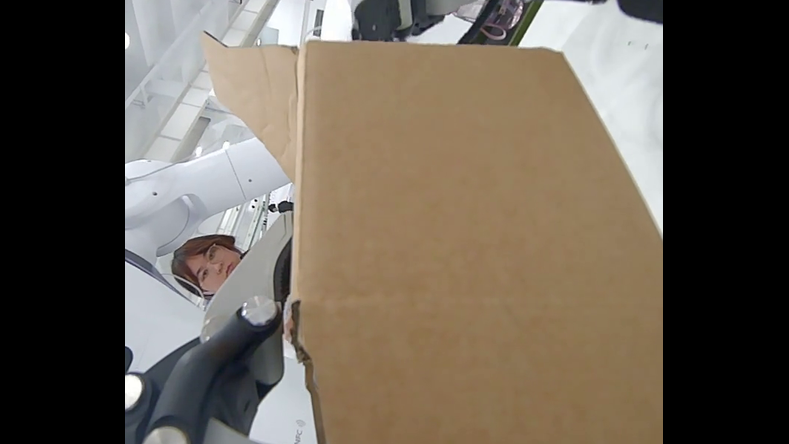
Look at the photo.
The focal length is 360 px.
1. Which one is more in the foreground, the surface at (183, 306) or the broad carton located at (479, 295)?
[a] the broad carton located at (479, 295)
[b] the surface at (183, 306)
[a]
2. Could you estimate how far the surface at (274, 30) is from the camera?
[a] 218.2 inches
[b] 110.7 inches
[a]
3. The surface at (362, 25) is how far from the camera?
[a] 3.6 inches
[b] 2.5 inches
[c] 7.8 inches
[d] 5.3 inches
[d]
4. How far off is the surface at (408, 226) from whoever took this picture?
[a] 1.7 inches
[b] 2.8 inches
[b]
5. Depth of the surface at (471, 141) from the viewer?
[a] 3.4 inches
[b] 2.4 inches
[a]
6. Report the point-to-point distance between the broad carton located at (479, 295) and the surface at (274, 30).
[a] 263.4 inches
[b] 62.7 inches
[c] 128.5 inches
[a]
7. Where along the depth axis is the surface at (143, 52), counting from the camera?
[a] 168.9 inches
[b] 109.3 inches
[a]
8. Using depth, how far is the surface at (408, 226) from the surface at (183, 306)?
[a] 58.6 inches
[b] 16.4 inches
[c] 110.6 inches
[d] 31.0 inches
[b]
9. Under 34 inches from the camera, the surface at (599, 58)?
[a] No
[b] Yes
[b]
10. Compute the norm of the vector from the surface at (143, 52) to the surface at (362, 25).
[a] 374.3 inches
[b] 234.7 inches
[b]
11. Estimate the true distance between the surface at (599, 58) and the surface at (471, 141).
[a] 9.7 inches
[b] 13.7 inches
[b]
